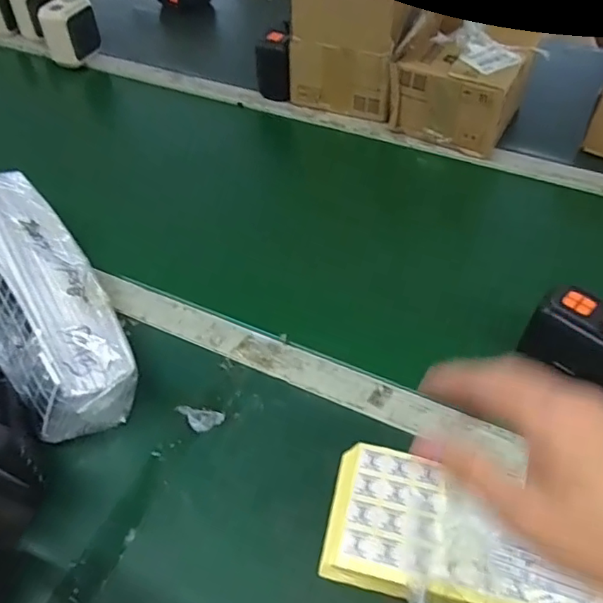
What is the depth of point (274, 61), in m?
0.820
